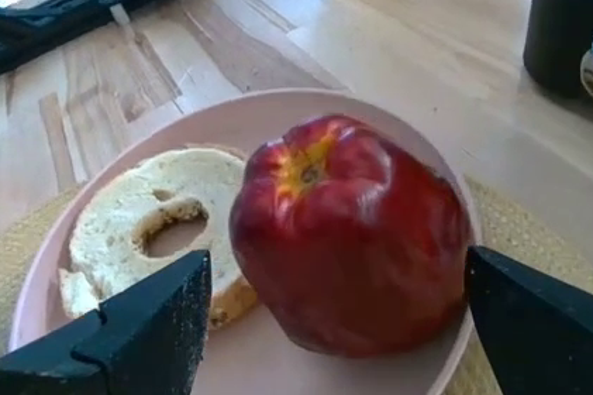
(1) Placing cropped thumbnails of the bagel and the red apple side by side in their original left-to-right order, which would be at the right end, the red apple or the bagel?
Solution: The red apple.
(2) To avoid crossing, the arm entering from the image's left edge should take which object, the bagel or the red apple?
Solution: The bagel.
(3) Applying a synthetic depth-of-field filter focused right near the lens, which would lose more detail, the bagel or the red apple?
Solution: The bagel.
